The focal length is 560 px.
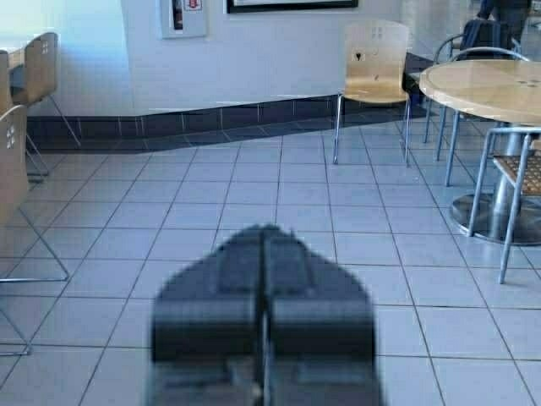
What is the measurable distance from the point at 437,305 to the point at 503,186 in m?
0.765

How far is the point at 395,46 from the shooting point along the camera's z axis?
3.193 meters

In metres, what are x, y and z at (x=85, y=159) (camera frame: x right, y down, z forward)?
(-1.101, -0.348, 3.293)

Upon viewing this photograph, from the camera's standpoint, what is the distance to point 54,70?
3.174 m

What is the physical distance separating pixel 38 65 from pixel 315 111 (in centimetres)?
174.3

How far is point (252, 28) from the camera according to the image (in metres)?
3.449

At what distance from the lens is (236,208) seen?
2.714 meters

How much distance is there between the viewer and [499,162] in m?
2.228

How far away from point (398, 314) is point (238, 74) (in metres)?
2.110

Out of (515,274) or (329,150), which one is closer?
(515,274)

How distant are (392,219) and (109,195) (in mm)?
1419

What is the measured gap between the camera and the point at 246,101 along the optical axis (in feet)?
11.939

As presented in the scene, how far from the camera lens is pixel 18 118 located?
177.9cm

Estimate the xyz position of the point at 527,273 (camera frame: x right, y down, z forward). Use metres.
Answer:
(0.995, 0.216, 2.195)

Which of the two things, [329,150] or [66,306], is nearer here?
[66,306]

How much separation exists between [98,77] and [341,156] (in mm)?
1531

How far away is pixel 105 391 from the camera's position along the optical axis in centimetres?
168.6

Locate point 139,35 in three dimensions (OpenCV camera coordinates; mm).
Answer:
(-786, -1077, 3285)

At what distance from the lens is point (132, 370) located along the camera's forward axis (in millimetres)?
1758

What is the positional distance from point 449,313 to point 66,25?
264.0cm

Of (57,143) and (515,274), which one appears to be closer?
(515,274)
